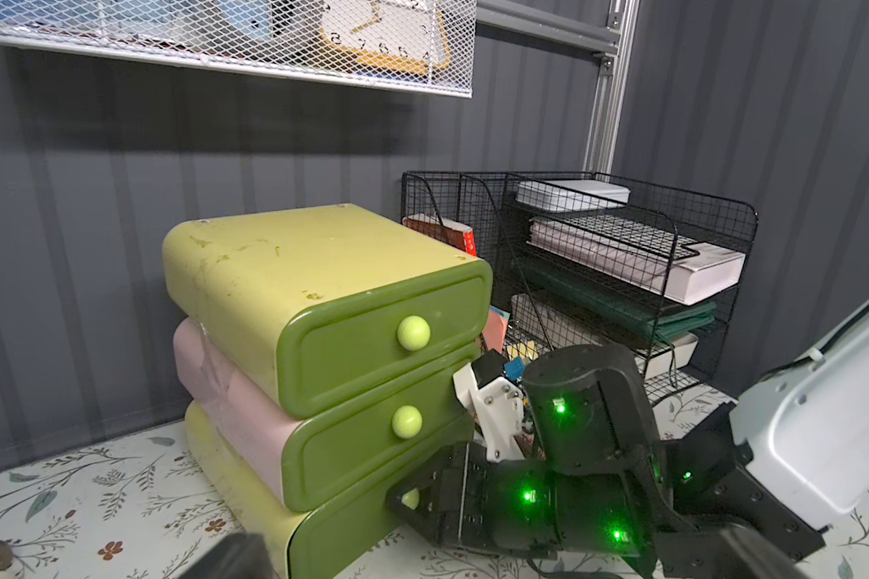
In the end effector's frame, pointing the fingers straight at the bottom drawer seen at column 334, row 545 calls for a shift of 115mm left and 243mm down.
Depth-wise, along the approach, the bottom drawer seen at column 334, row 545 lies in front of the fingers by 178mm.
